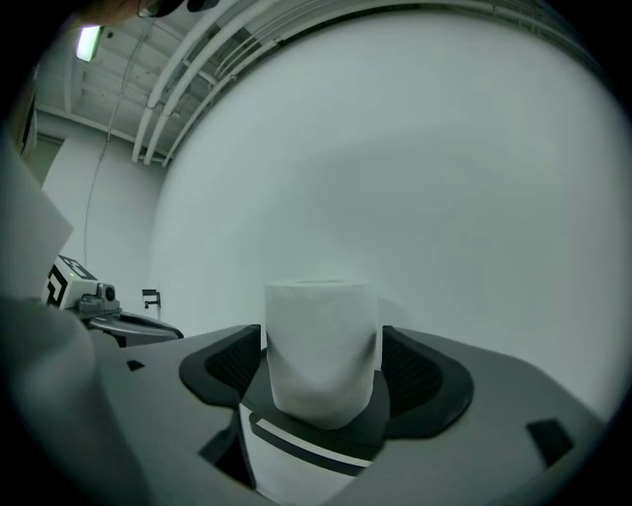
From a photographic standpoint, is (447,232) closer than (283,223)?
Yes

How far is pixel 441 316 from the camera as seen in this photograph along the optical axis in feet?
0.39

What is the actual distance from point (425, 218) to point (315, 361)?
0.16 meters

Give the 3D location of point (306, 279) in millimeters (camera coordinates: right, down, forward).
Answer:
(-13, 36, 190)

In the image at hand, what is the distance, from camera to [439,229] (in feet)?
0.42

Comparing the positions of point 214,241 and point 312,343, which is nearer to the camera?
point 312,343

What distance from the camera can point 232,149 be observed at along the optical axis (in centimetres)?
35.0

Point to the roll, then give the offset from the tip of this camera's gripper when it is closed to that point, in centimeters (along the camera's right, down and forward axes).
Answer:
(321, 341), offset (1.0, -0.3, -3.1)

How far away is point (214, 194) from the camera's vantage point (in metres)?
0.35

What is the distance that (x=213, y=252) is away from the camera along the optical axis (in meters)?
0.31

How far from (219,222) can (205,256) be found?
0.315 feet

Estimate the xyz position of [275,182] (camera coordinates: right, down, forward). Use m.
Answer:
(-0.073, -0.120, 0.241)

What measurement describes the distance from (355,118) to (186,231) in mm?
594

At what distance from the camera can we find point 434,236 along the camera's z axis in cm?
13.1

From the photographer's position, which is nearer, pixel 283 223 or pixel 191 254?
pixel 283 223

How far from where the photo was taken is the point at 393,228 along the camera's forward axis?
151mm

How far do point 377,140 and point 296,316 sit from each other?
8.99 inches

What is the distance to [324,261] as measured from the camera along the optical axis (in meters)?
0.18
